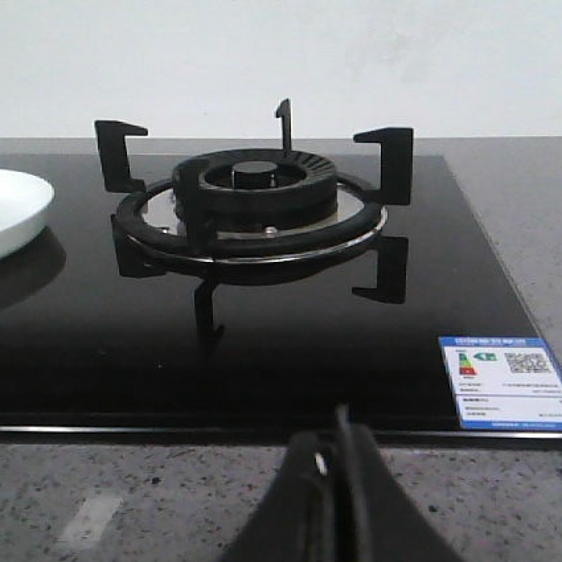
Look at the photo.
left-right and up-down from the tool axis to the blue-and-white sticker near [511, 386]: Right by 7.2 cm, then down by 5.1 cm
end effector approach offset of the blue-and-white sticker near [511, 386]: 13.3 cm
